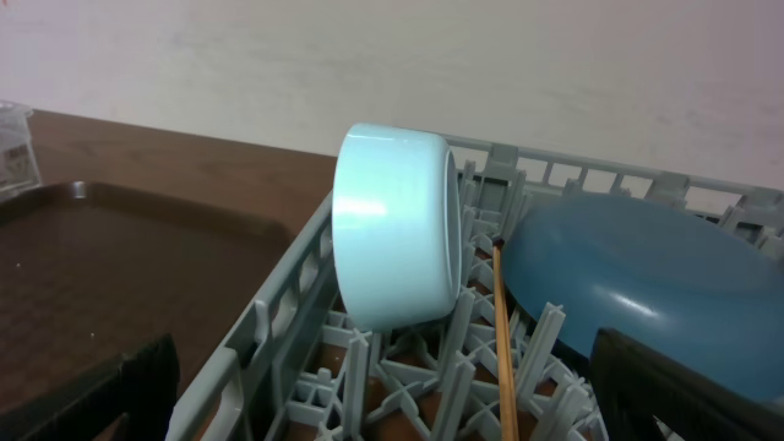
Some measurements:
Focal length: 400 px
(1) How far sideways, vertically and forward or back is the grey rack at x=254, y=379 from the tool tip in cm? Tell me briefly.
Solution: To get to the grey rack at x=254, y=379: 6.8 centimeters left, 8.6 centimeters down and 7.6 centimeters forward.
(2) How far forward until the jaws are level with the white bowl at x=396, y=206 in cm? Tell me briefly.
Solution: 9.2 centimeters in the pointing direction.
(3) Distance and direction, both horizontal and vertical, from the gripper's aim to the white bowl at x=396, y=206 in cm? Tell me briefly.
Solution: It needs 0.3 centimeters right and 0.2 centimeters up.
(4) how far to the brown tray at x=131, y=265 from the fingertips
Report lengths in cm. Tell me briefly.
Solution: 35.0 centimeters away.
(5) Are my finger tips less than 9 centimeters off from the blue bowl at x=649, y=275? (Y/N)
Solution: N.
